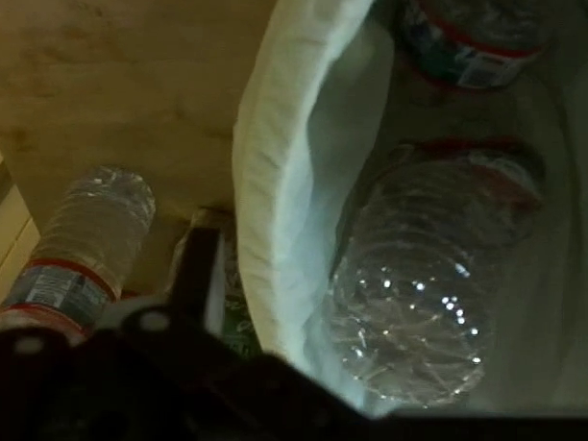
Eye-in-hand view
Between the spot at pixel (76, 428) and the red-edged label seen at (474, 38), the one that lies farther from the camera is the red-edged label seen at (474, 38).
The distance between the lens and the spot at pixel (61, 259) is 42.4 centimeters.
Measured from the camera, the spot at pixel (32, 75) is 45.0 centimeters away.
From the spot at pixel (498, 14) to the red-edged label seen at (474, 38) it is 1.4 centimeters.
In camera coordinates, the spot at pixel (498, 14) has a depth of 30.2 centimeters.
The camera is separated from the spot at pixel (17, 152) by 50.0 centimeters.
